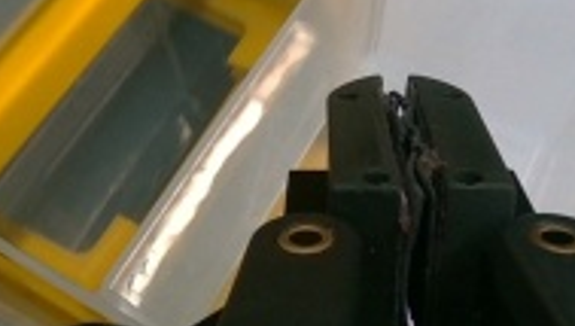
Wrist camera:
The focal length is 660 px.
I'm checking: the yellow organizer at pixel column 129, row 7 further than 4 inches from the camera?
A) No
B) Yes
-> B
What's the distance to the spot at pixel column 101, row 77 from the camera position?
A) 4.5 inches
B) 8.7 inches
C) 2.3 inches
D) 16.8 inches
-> B
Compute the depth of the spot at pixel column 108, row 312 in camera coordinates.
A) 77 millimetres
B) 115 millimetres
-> B
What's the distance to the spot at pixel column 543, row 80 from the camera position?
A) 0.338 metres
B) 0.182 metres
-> B
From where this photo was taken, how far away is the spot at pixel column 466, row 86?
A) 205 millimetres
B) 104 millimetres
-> A
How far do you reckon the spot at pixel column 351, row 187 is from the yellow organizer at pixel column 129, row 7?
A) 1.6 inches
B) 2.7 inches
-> B
